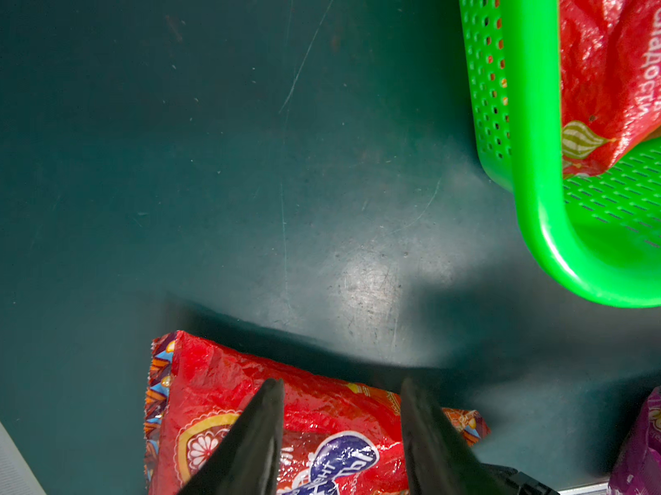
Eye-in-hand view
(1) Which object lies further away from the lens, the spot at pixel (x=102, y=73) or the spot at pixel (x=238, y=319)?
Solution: the spot at pixel (x=238, y=319)
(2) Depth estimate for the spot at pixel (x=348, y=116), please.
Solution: 17 cm
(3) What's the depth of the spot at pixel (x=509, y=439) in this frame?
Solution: 28 cm
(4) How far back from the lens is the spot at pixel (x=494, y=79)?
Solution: 13 cm
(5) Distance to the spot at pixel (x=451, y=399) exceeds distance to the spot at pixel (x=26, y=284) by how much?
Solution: 6 cm
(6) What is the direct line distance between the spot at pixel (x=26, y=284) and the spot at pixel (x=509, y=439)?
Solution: 42 cm
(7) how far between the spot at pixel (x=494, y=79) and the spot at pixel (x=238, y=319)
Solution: 21 cm
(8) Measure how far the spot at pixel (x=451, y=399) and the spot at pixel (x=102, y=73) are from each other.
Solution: 34 cm
